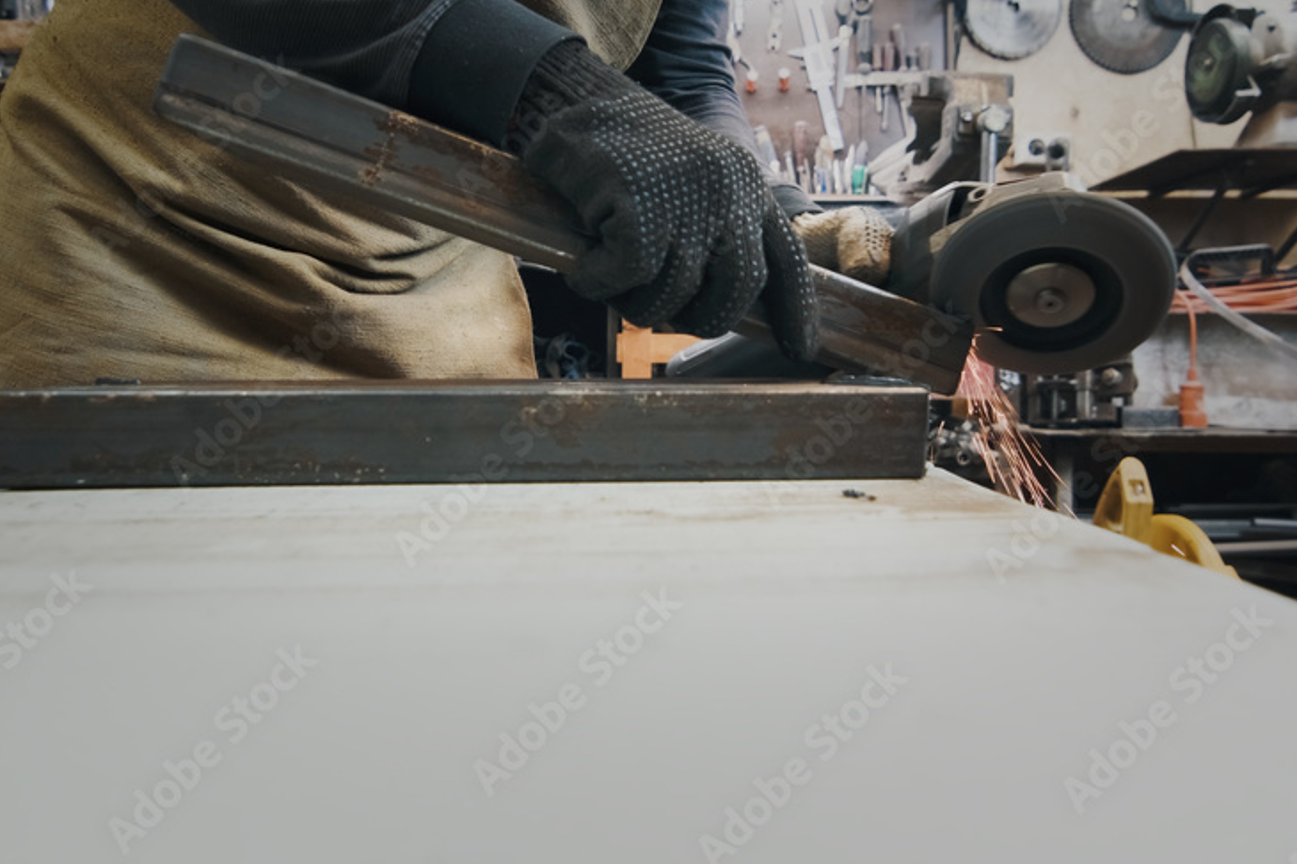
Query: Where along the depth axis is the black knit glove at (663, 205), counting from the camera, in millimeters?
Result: 509 millimeters
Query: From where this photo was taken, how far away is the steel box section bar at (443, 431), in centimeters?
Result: 51.2 centimeters
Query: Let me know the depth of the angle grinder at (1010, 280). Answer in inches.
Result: 26.2 inches
